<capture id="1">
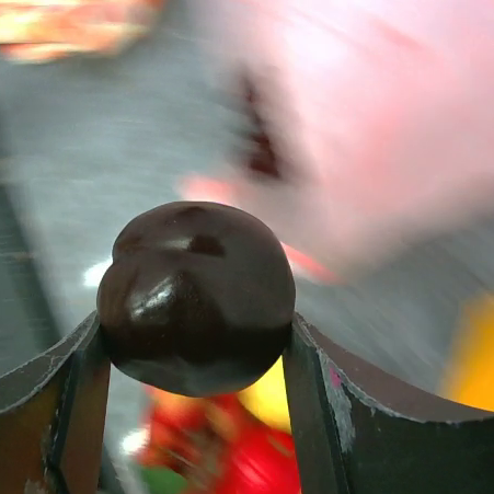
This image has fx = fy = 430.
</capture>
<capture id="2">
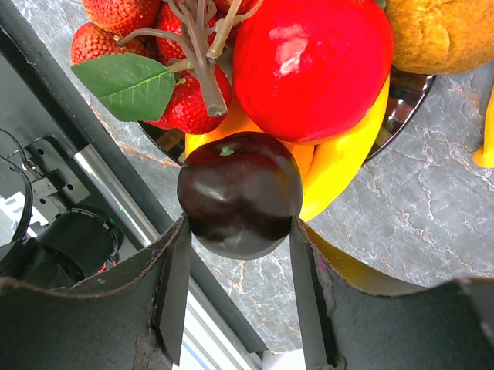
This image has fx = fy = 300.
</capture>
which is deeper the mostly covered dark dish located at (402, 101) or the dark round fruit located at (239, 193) The mostly covered dark dish
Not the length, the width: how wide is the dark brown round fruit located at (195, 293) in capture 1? 0.060 m
